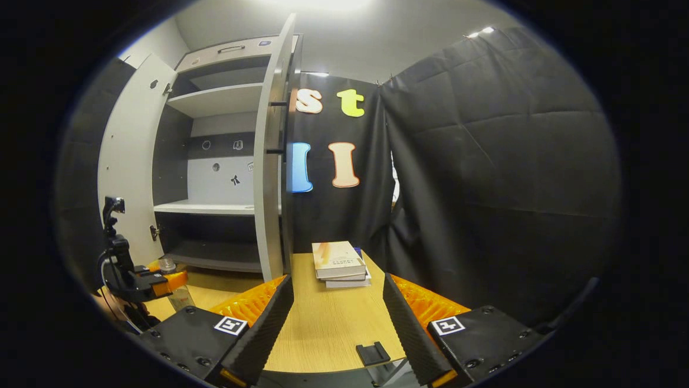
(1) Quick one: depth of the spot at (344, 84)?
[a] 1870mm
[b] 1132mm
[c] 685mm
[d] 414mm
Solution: b
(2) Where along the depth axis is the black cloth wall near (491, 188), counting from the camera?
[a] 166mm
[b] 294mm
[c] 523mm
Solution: c
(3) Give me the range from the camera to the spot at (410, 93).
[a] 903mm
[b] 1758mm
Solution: a
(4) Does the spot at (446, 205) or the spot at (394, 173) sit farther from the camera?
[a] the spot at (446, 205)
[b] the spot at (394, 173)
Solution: b
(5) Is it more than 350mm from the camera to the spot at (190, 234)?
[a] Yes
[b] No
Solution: a
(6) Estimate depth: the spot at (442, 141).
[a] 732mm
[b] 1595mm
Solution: a
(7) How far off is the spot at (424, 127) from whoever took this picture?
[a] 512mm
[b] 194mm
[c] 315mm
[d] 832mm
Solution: d
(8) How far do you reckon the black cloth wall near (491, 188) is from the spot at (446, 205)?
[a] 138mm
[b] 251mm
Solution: b
